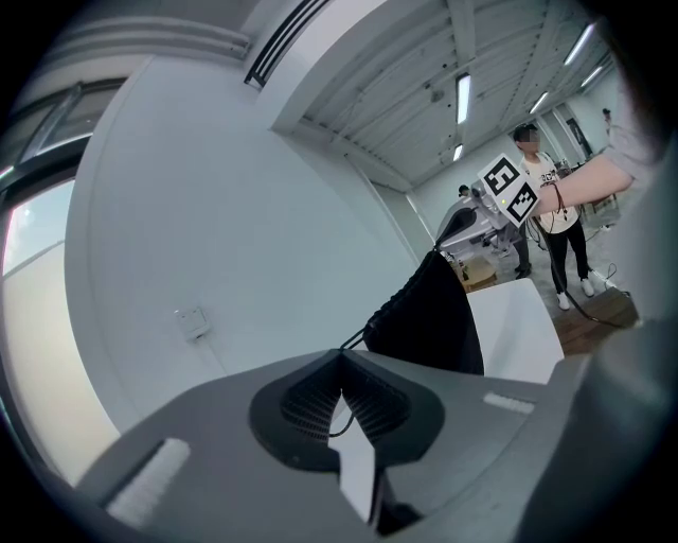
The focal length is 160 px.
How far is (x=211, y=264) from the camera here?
463 mm

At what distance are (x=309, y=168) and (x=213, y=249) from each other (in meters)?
1.00

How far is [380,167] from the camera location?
256.1 cm

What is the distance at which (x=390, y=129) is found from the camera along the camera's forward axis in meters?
1.92

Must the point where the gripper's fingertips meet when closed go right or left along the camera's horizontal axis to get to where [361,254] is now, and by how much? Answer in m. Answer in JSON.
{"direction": "right", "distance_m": 0.153}

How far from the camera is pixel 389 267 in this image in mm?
1336

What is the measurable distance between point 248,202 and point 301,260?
376 mm

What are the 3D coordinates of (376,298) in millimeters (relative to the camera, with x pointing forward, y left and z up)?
(1024, -248, -199)

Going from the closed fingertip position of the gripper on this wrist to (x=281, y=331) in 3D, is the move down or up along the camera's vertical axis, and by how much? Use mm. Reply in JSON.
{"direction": "down", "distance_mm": 178}

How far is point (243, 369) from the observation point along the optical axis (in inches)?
15.96

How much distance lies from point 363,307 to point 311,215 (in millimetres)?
621

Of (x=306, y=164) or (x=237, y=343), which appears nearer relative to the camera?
(x=237, y=343)

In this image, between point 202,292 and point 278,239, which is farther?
point 278,239

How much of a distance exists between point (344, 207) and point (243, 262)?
3.027 feet

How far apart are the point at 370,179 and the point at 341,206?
2124mm

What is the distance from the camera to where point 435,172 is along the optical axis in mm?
4055

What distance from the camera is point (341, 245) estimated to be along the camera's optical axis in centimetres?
99.7

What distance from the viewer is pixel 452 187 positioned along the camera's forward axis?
3884 mm

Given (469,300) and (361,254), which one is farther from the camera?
(361,254)

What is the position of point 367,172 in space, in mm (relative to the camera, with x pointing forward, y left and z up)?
(2524, -492, 1689)

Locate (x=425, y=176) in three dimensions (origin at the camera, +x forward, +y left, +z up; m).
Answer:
(4.252, -2.721, 2.902)

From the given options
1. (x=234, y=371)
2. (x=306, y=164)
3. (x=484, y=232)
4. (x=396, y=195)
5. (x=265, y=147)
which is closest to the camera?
(x=484, y=232)

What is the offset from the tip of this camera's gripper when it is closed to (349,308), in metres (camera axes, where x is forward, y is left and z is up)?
(0.714, -0.045, -0.156)

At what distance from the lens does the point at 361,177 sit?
1842 mm

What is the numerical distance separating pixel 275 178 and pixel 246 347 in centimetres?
88.1

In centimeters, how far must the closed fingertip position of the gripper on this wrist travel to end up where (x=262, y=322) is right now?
50.7

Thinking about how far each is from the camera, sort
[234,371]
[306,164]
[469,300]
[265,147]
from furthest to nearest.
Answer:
1. [306,164]
2. [265,147]
3. [469,300]
4. [234,371]
